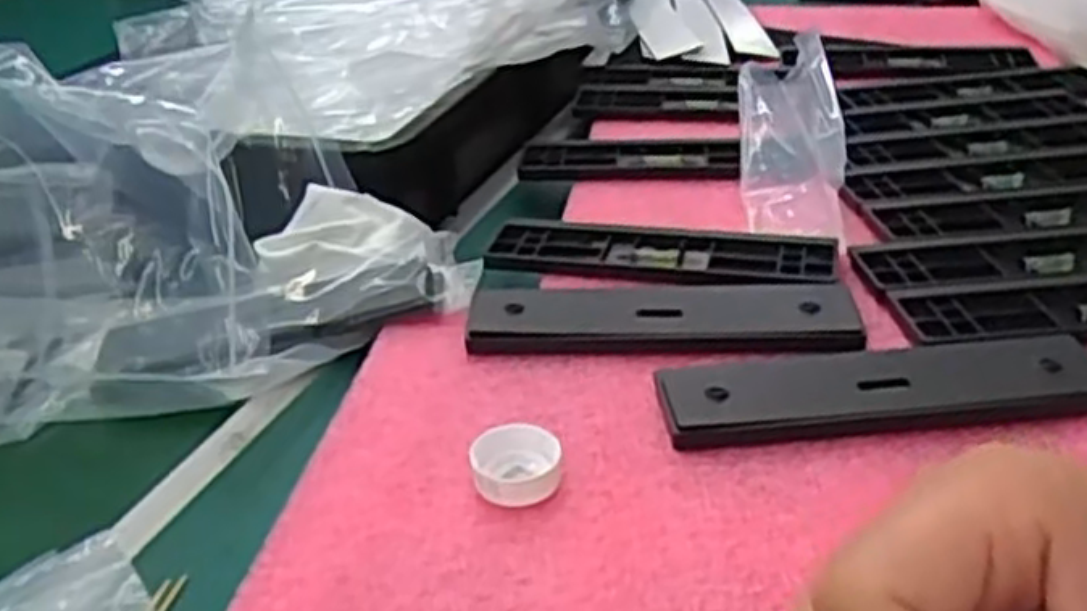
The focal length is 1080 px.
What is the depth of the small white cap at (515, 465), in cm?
37.4
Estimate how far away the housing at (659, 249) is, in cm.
50.7
